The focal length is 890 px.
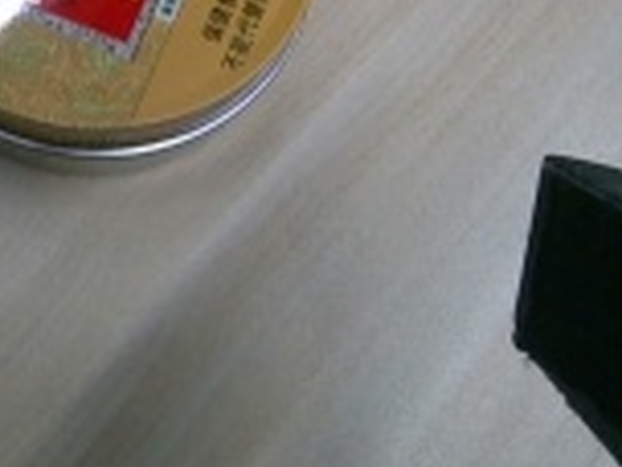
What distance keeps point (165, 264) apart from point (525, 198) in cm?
6.3

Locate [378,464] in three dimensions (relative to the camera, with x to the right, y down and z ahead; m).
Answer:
(0.009, 0.035, 0.147)

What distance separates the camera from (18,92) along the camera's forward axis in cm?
11.8

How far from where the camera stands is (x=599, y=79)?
17.3 centimetres

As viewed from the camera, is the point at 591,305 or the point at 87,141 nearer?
the point at 591,305

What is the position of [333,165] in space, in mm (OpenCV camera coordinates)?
(3, -12, 155)

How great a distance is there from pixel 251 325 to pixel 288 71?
0.045 m

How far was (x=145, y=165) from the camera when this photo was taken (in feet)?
0.478

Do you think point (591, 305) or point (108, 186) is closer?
point (591, 305)

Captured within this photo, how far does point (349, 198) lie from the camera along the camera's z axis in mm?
155

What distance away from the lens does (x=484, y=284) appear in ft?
0.518

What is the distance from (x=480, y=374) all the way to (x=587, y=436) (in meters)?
0.019

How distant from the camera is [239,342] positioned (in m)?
0.144

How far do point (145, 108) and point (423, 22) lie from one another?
6.4cm

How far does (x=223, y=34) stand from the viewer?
12.9cm

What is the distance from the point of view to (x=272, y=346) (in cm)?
14.6

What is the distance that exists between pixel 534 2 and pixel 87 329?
0.332ft

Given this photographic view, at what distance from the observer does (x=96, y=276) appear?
140 millimetres

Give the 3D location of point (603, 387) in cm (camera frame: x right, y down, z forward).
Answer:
(2.7, 1.4, 9.4)

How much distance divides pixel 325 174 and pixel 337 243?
0.012 metres
